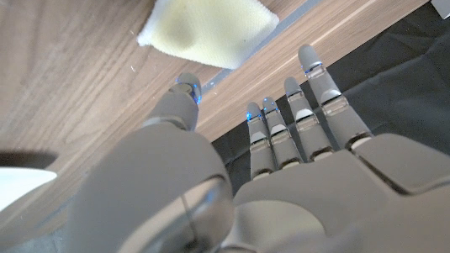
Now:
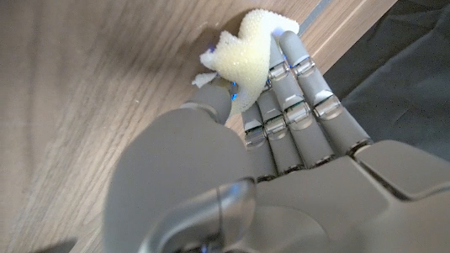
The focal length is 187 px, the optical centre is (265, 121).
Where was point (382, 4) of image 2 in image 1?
[381, 18]
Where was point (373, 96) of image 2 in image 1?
[357, 103]
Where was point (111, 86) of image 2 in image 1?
[112, 10]
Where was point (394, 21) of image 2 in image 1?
[392, 39]
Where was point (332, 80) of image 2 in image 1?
hidden
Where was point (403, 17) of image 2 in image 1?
[400, 37]
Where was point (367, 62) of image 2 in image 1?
[359, 71]
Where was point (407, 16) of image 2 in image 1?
[404, 36]
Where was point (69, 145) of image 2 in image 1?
[67, 53]
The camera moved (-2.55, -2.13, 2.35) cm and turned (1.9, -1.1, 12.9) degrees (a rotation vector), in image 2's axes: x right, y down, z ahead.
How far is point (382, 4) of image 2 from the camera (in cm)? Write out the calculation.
Same point in image 1: (381, 18)
Lens distortion: small, but non-square pixels can throw off triangulation
Estimated depth ≈ 33.3 cm
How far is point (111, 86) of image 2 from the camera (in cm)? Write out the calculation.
Same point in image 1: (112, 10)
Lens distortion: small, but non-square pixels can throw off triangulation
Estimated depth ≈ 10.1 cm
